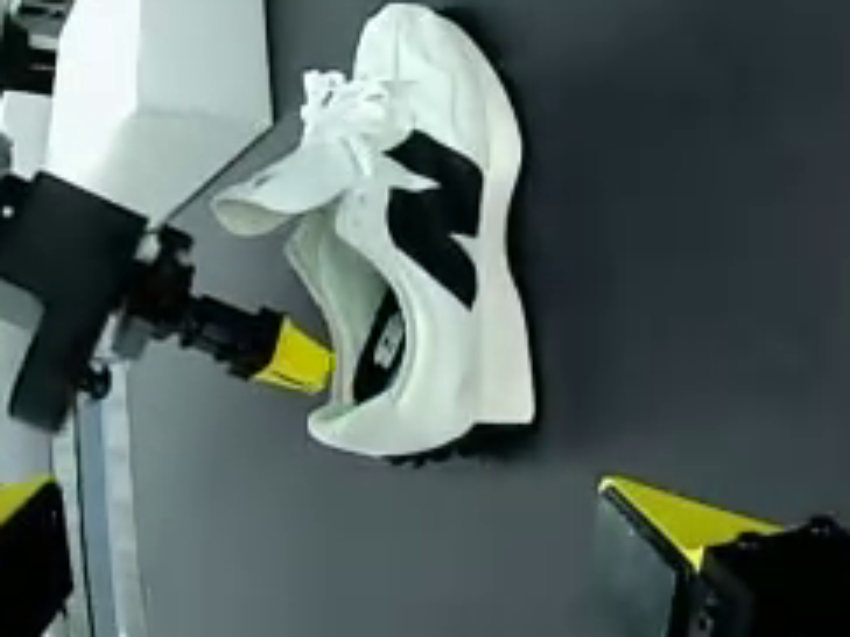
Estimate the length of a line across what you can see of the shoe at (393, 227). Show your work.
Physical size ≈ 23.3 cm
Endpoints: (327, 76), (480, 425)
Size in pixels = √((480 - 327)² + (425 - 76)²) = 381 px
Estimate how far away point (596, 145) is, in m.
0.383
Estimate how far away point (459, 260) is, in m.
0.403
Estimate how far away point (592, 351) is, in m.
0.371
